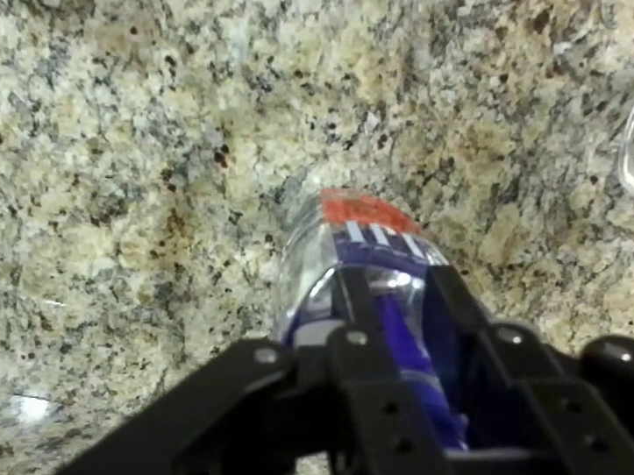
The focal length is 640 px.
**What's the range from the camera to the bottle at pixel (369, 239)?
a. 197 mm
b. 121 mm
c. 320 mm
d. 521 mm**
a

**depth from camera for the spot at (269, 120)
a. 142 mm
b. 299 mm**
b

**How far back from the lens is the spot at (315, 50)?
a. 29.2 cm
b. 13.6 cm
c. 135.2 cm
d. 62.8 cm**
a

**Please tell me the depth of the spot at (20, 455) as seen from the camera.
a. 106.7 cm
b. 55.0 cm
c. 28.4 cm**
c

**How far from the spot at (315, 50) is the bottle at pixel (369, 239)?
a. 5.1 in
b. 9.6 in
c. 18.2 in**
a

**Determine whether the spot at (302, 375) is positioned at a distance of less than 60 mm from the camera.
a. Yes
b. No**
b

